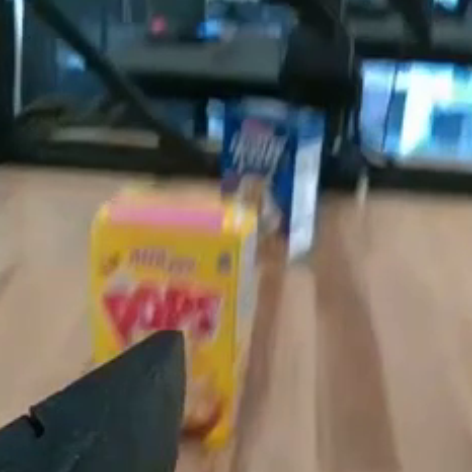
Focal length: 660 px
(1) Tell which is farther away: the blue cereal box at (x=270, y=152) or the yellow box at (x=173, y=248).
Solution: blue cereal box
(2) Not the length, the width: how wide is the blue cereal box at (x=270, y=152)? In centimeters, please. Roughly is fine.
Solution: 8
(3) Between the yellow box at (x=173, y=248) and the blue cereal box at (x=270, y=152), how far is it? In centimeters, please. Roughly is fine.
Solution: 24
